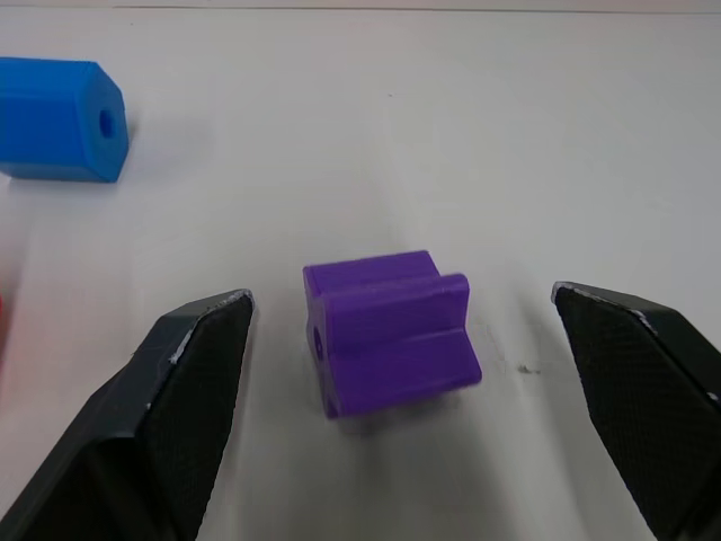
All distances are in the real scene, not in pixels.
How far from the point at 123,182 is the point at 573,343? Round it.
Approximately 5 inches.

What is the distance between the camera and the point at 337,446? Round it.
Depth: 4 inches.

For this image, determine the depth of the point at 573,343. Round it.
4 inches.

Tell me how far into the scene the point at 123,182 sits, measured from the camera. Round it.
About 5 inches.

